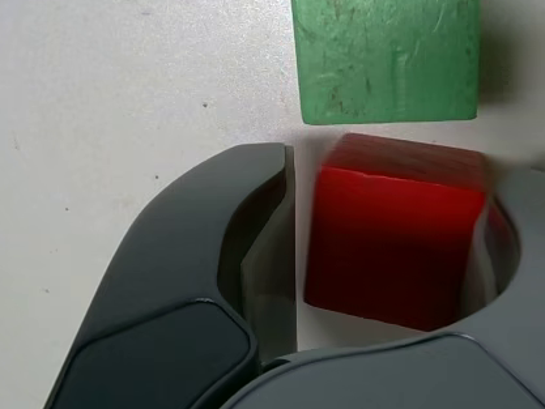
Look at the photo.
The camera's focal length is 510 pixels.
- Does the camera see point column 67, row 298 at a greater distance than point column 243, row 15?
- yes
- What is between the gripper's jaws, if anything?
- A red cube is between the gripper's jaws.
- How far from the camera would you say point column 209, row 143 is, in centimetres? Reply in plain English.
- Its depth is about 16.8 centimetres.
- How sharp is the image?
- Somewhat soft and blurry.
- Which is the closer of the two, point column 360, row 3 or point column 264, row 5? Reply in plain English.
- Point column 360, row 3 is nearer the lens.
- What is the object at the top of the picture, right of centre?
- It is a green block with a scuffed surface.
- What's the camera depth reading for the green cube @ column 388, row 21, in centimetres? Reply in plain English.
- About 10.6 centimetres.
